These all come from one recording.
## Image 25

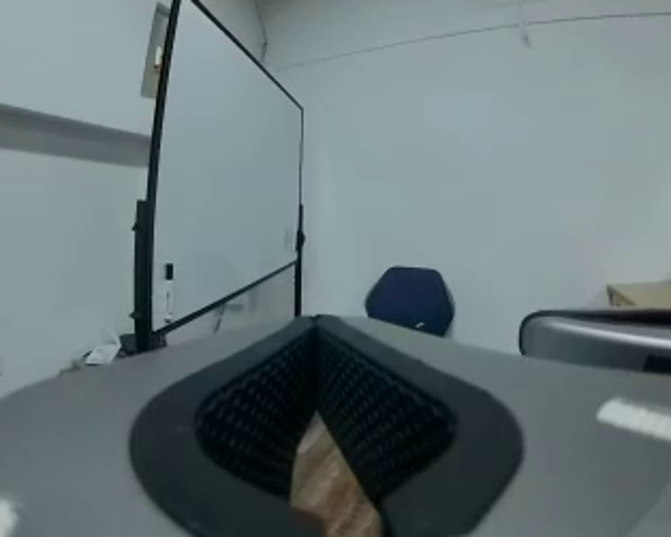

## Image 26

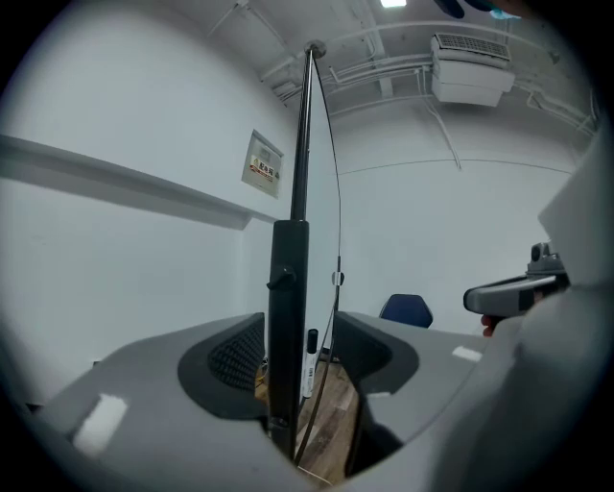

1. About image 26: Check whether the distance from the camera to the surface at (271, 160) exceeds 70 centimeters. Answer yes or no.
yes
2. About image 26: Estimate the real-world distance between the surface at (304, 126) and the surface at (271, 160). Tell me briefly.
I get 140.2 centimeters.
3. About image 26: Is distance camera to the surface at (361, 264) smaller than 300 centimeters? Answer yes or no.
yes
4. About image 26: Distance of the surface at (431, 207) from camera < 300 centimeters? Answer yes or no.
yes
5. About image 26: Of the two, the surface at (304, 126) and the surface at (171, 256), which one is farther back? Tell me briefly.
The surface at (171, 256), it's more distant.
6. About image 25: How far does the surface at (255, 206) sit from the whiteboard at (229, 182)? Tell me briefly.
Roughly 22.5 centimeters in a straight line.
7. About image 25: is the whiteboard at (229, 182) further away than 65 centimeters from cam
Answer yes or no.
yes
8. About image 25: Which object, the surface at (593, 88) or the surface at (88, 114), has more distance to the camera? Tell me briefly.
The surface at (593, 88).
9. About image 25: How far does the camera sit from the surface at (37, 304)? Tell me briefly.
Estimated at 116.0 centimeters.
